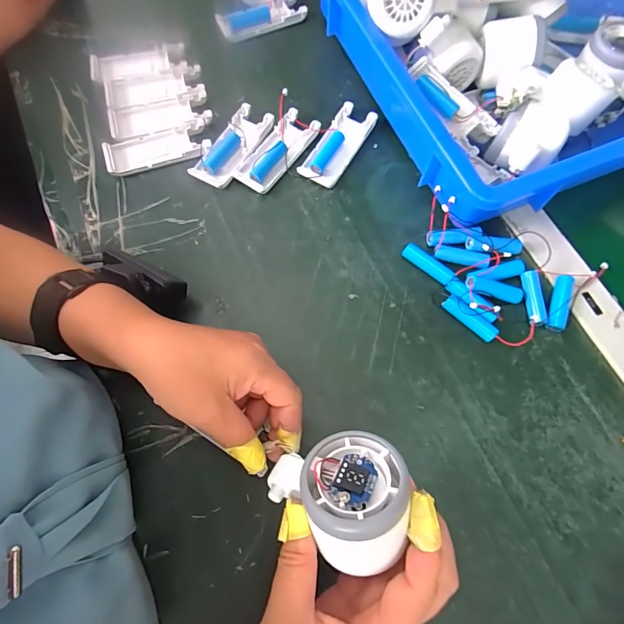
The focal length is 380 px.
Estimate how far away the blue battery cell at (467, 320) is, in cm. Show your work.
Endpoints: (446, 299), (495, 337)
Physical span ≈ 5.5 cm
Span in the image = sqrt((495 - 446)^2 + (337 - 299)^2) = 62 px
Depth = focal length * physical span / span in the image = 380 * 5.5 / 62 = 33.7 cm
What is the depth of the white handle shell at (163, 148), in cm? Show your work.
Endpoints: (106, 169), (211, 141)
Physical span ≈ 11.3 cm
Span in the image = sqrt((211 - 106)^2 + (169 - 141)^2) = 109 px
Depth = focal length * physical span / span in the image = 380 * 11.3 / 109 = 39.4 cm
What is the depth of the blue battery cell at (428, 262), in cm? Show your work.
Endpoints: (404, 247), (451, 280)
Physical span ≈ 5.3 cm
Span in the image = sqrt((451 - 404)^2 + (280 - 247)^2) = 57 px
Depth = focal length * physical span / span in the image = 380 * 5.3 / 57 = 35.3 cm
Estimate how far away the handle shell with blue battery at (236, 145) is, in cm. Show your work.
Endpoints: (267, 112), (207, 184)
Physical span ≈ 9.7 cm
Span in the image = sqrt((267 - 207)^2 + (184 - 112)^2) = 94 px
Depth = focal length * physical span / span in the image = 380 * 9.7 / 94 = 39.2 cm
